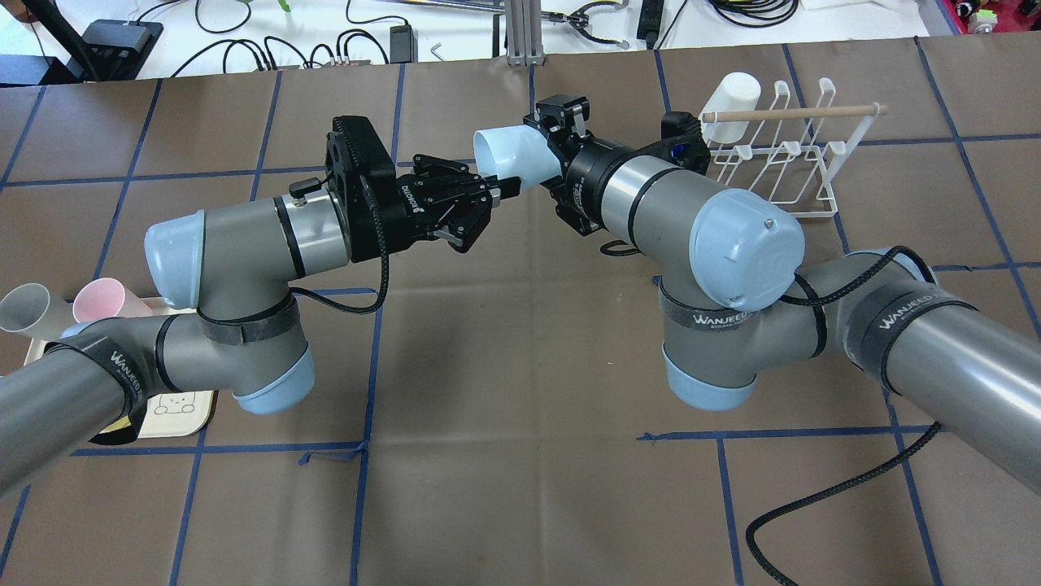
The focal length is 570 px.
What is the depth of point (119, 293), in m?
0.848
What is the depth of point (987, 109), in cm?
97.4
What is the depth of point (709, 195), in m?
0.398
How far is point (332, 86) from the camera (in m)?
1.086
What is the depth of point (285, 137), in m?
1.035
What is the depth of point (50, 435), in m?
0.405
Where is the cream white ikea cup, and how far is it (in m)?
(738, 91), 0.817 m
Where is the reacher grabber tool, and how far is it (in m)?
(577, 16), 1.216 m
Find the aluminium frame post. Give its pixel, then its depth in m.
(525, 49), 1.036 m
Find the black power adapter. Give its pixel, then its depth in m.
(650, 16), 1.191 m
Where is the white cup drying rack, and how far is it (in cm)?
(821, 172), 92.6 cm
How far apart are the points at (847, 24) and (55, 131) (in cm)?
158.3
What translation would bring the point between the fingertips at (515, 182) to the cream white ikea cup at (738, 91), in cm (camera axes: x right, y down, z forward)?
31.7, -17.4, 22.3
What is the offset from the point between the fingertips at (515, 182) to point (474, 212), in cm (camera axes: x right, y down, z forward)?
-3.8, 3.8, -5.4
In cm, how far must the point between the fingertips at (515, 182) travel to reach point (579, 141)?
9.3
